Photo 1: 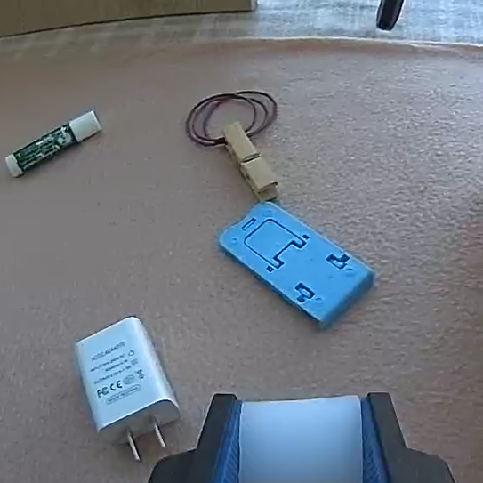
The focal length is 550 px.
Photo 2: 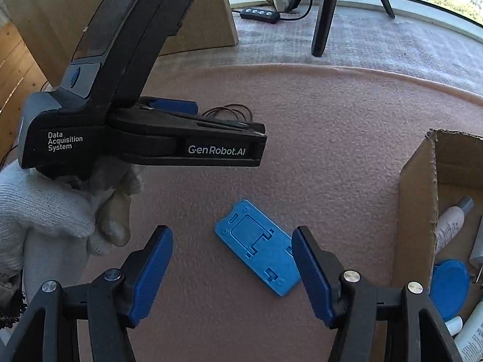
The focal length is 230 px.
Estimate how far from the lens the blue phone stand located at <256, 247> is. approx. 6.4in
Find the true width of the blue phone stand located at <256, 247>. approx. 1.4in
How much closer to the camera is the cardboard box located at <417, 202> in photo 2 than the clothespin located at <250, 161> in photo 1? 7.5in
